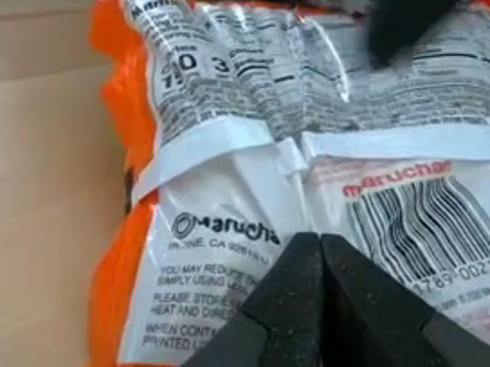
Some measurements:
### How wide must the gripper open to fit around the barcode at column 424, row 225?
~0.021 metres

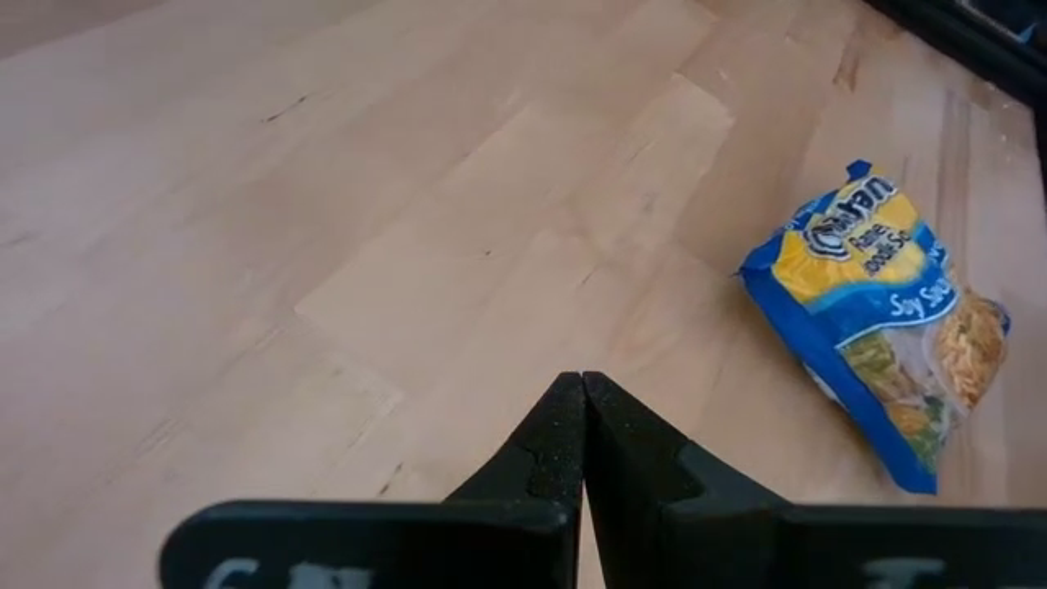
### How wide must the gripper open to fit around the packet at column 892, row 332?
~0.108 metres

